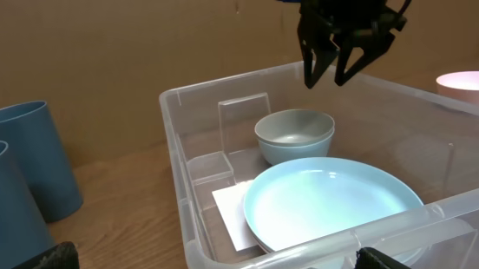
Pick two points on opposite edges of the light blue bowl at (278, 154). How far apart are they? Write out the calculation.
Real span ~ 9.5 cm
Edge pixels: (261, 152), (329, 143)
Apparent span = sqrt((329 - 261)**2 + (152 - 143)**2) = 69 px
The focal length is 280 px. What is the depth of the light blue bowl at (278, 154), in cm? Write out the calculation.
Distance = focal length * real span / apparent span = 280 * 9.5 / 69 = 38.6 cm
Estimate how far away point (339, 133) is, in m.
0.433
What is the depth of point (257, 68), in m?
0.617
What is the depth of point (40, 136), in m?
0.375
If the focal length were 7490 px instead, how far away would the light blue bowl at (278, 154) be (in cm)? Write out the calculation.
Distance = focal length * real span / apparent span = 7490 * 9.5 / 69 = 1031.2 cm
